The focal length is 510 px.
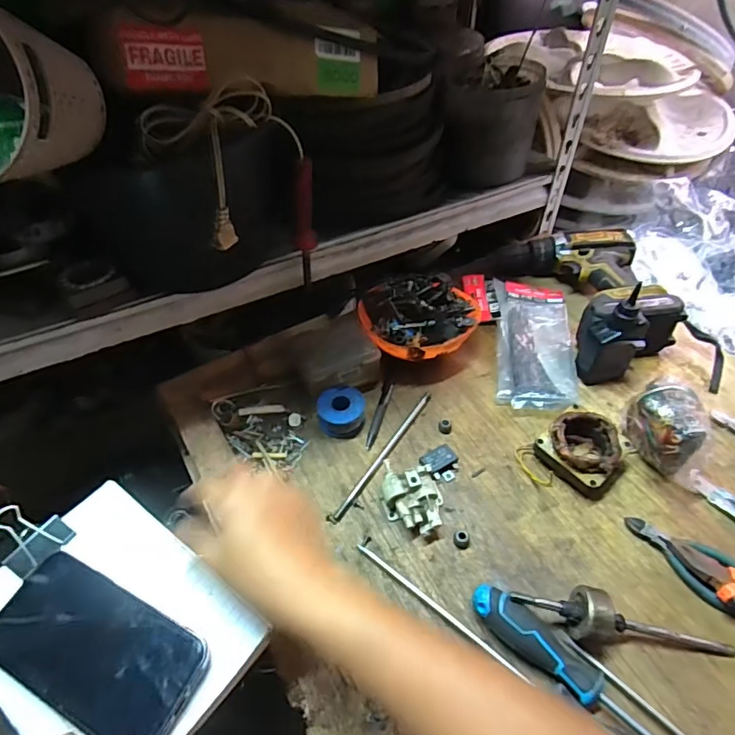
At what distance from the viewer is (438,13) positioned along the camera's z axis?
0.82m

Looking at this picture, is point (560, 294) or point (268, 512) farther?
point (560, 294)

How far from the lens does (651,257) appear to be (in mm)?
747

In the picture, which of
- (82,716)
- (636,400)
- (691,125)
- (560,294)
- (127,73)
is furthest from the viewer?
(691,125)

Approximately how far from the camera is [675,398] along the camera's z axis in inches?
20.02

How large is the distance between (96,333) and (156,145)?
9.21 inches

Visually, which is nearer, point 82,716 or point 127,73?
point 82,716

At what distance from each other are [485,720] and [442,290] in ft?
1.56

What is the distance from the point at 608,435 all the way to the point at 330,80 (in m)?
0.48

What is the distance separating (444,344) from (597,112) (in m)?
0.57

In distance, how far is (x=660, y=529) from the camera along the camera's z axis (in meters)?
0.50

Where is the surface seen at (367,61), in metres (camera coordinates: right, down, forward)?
(0.000, -0.344, 0.569)

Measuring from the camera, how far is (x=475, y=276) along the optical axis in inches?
29.86

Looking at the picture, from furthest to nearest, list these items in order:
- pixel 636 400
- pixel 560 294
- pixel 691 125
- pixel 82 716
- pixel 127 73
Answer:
1. pixel 691 125
2. pixel 560 294
3. pixel 636 400
4. pixel 127 73
5. pixel 82 716

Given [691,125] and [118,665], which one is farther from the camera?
[691,125]

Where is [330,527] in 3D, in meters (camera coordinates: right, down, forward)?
(-0.038, 0.161, 0.510)

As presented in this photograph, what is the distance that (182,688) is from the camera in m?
0.34

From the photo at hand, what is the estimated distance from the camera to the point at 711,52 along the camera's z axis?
0.79m

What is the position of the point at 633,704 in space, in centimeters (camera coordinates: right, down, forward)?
(21.1, 26.7, 40.2)

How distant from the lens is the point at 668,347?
0.66m

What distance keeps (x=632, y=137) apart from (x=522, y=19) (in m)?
0.37

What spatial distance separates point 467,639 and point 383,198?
1.762 ft

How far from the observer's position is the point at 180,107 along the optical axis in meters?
0.50
